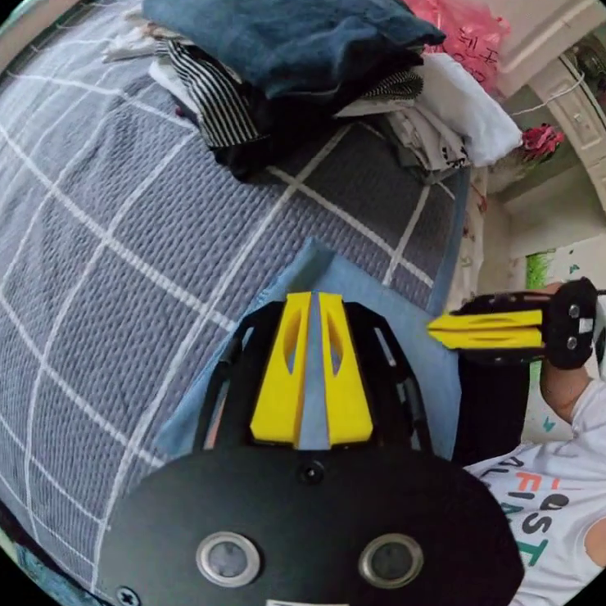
Question: What's the range from the camera to the spot at pixel column 221, row 312? Round it.
Answer: 22 cm

Question: Checking: how far is the spot at pixel column 222, row 327 from my camera right now? Round it.
Answer: 22 cm

Question: How far away from the viewer does the spot at pixel column 359, row 153 sit? Round it.
Answer: 28 cm

Question: When you look at this picture and think about how far things are from the camera, which would you say is nearer, the spot at pixel column 352, row 121 or the spot at pixel column 287, row 131?
Answer: The spot at pixel column 287, row 131

